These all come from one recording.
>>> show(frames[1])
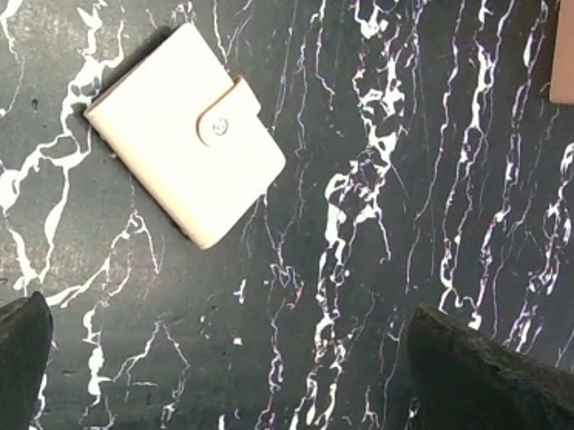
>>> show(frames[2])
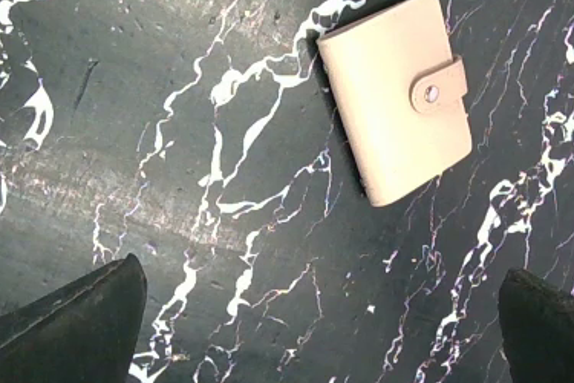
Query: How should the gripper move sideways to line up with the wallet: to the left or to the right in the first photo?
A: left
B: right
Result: A
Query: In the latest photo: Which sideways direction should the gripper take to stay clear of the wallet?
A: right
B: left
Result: B
